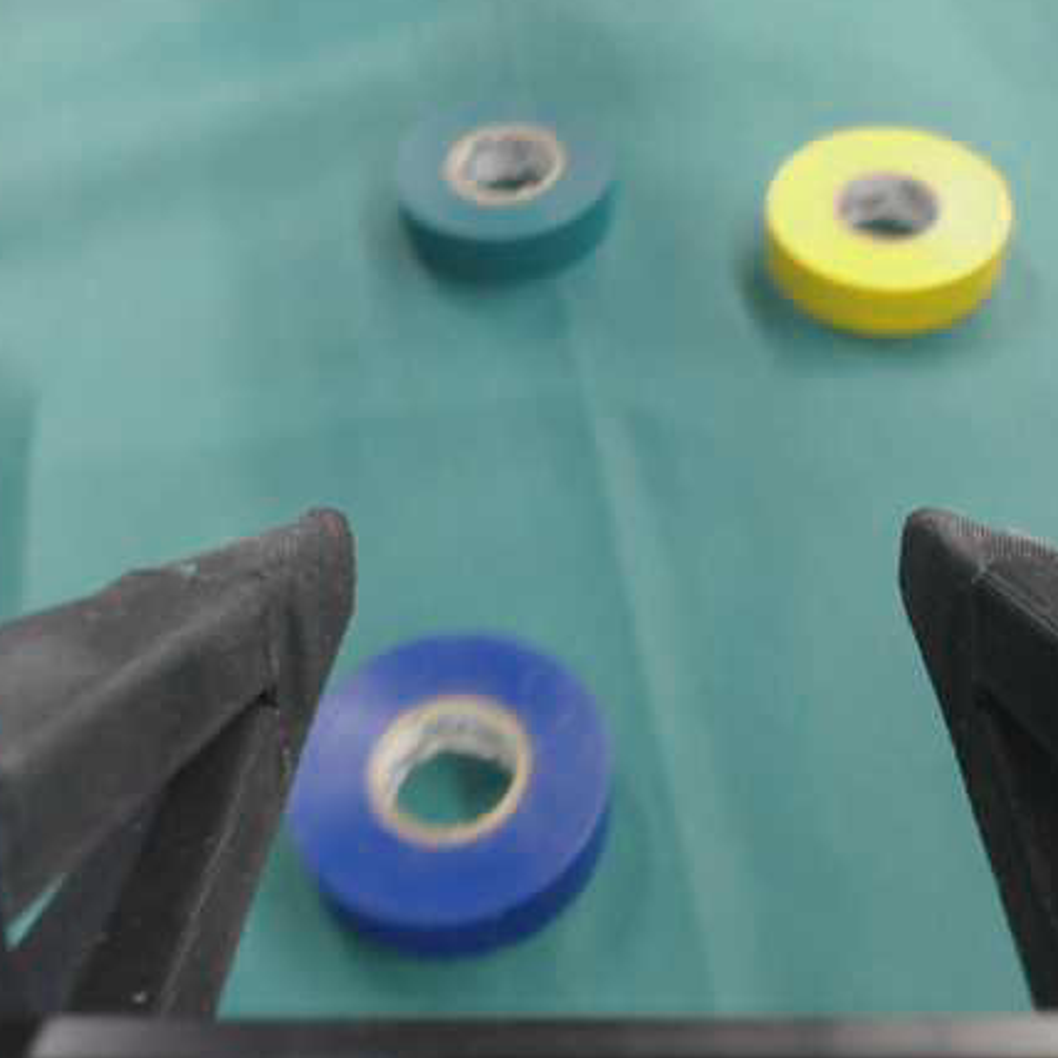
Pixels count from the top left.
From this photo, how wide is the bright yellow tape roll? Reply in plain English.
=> Approximately 74 mm.
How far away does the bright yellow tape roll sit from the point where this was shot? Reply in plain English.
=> It's about 500 mm away.
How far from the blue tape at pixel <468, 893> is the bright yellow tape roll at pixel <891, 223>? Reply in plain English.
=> Looks like 262 mm.
